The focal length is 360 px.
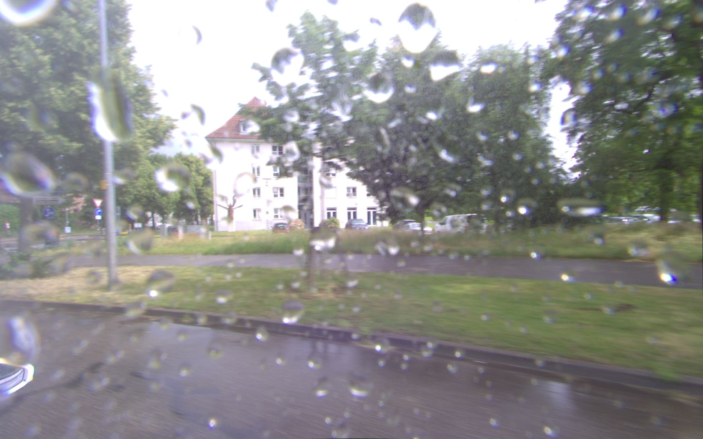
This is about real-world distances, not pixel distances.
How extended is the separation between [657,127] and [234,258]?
17.3 metres

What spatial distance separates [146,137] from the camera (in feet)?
35.5

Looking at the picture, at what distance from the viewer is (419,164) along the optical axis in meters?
13.4

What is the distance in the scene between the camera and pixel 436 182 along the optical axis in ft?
46.4

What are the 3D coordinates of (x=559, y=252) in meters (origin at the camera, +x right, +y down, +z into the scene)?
(6.61, 0.81, 11.45)

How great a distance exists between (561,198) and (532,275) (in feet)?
50.5

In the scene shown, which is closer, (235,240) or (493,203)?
(235,240)

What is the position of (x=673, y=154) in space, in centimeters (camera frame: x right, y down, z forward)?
(1506, -322, 1684)

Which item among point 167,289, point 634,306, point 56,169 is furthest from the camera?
point 56,169

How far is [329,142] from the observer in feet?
22.9

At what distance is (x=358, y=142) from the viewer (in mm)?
7368

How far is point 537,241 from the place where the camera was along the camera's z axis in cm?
1367

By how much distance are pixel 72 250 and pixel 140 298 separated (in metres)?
15.2

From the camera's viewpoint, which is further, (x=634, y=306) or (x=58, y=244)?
(x=58, y=244)

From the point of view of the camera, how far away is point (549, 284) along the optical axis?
24.8 feet

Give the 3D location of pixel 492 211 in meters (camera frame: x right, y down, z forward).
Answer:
(7.78, -0.77, 19.85)

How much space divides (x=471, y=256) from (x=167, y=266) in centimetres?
1021

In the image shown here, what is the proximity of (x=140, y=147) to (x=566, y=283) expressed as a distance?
1132 centimetres

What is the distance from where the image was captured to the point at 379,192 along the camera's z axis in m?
15.2

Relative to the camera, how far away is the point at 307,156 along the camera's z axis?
7.11 metres

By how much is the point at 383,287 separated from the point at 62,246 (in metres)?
20.7

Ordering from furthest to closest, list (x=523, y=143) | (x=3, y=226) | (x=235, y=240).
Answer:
(x=3, y=226), (x=235, y=240), (x=523, y=143)

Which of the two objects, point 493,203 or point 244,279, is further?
point 493,203
